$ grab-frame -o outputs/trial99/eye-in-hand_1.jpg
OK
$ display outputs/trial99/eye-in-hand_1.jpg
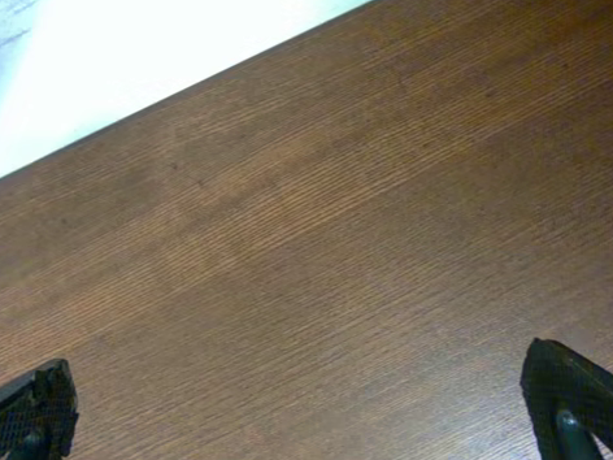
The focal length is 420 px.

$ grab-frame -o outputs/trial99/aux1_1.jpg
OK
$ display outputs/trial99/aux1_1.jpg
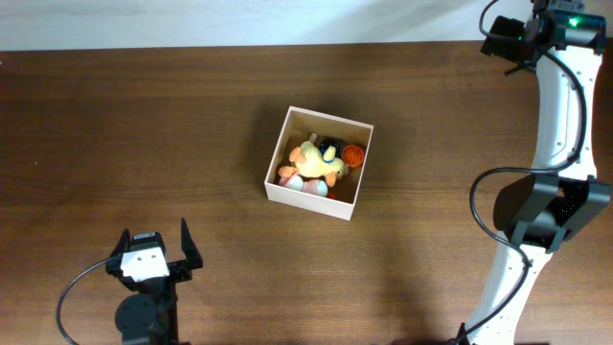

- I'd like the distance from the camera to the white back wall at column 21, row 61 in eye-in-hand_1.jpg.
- approximately 257 millimetres
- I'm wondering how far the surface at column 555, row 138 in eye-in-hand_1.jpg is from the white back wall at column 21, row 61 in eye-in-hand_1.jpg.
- approximately 379 millimetres
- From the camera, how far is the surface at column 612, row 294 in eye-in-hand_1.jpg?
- approximately 308 millimetres
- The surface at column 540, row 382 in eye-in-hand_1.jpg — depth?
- approximately 90 millimetres
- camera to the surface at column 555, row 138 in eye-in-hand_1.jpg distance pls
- approximately 329 millimetres
